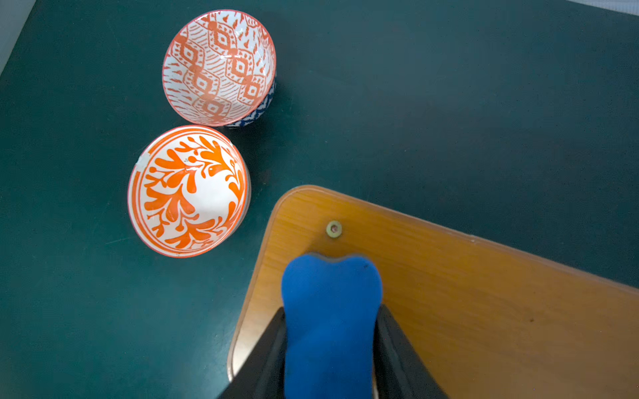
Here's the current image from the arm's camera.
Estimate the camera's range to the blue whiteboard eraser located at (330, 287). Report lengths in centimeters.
8.3
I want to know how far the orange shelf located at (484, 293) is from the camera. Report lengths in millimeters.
98
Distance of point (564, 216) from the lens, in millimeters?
233
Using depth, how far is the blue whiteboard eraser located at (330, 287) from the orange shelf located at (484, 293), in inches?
2.8
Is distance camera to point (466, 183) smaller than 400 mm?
yes
